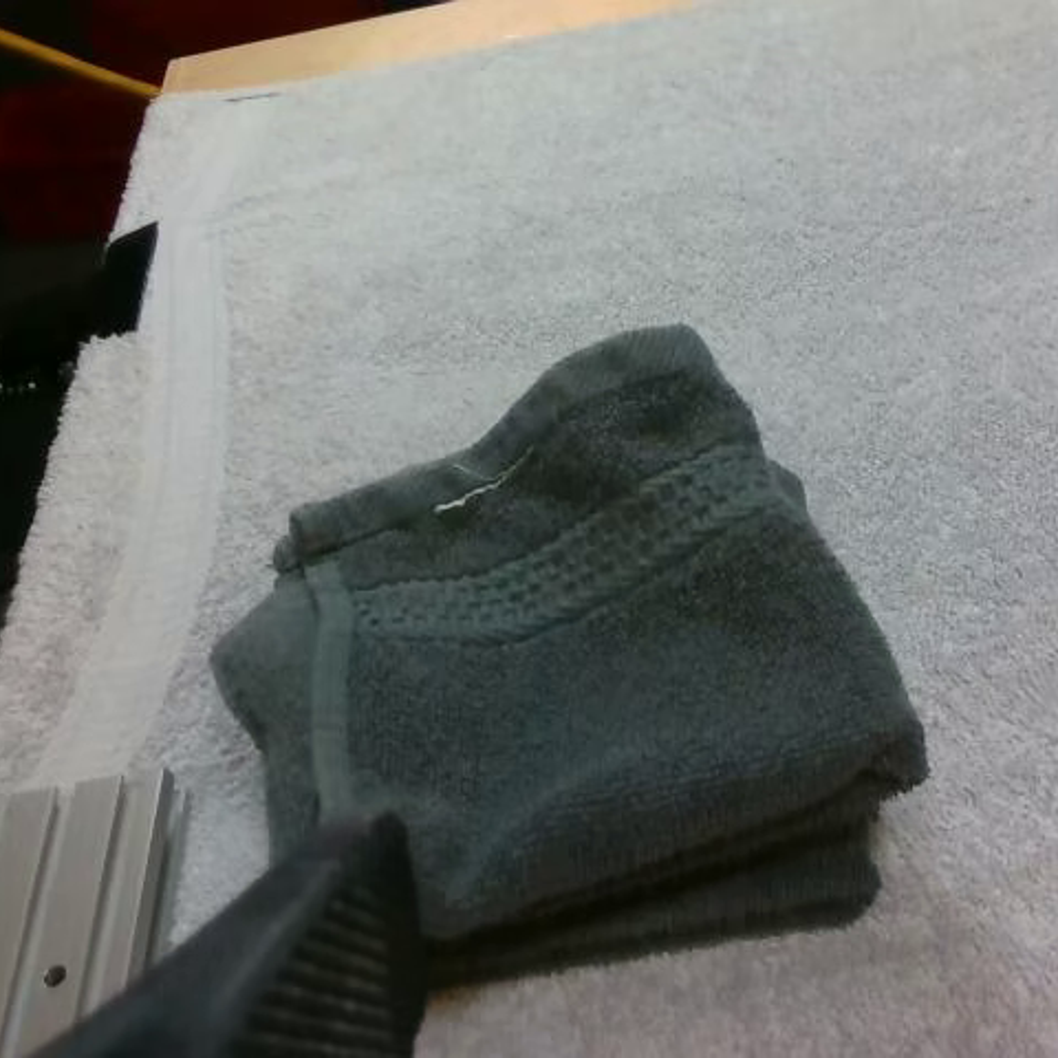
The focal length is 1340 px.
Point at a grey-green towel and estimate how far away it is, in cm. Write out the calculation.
Pixel: (576, 644)
Opposite edges: (427, 464), (687, 940)
Apparent size = √((687 − 427)² + (940 − 464)²) = 542 px
Physical size ≈ 15.0 cm
Distance = focal length × physical size ÷ apparent size = 1340 × 15.0 ÷ 542 = 37.1 cm
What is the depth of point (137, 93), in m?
1.017
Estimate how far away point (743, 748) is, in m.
0.300
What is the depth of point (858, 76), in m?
0.580
